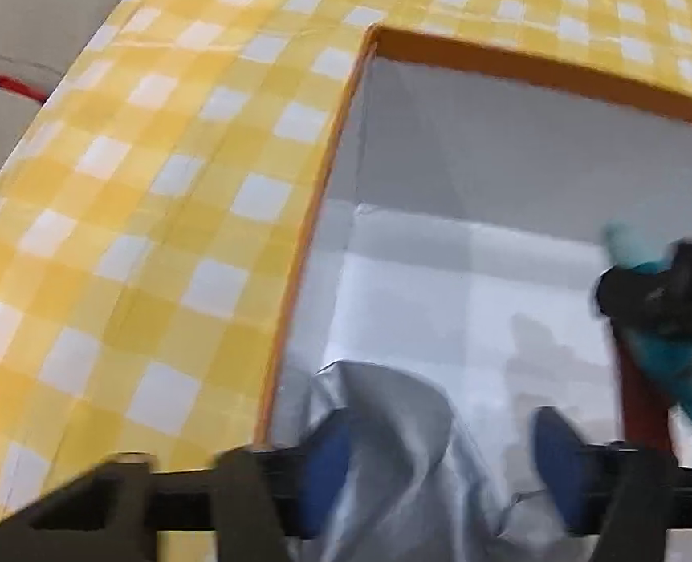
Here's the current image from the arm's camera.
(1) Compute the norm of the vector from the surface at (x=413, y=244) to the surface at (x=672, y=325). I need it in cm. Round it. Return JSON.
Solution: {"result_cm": 20}
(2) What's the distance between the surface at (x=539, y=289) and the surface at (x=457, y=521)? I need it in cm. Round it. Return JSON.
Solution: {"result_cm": 13}
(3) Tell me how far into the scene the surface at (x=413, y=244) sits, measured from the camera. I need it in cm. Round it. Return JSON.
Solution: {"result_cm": 30}
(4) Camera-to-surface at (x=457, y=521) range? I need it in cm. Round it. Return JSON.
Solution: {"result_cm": 21}
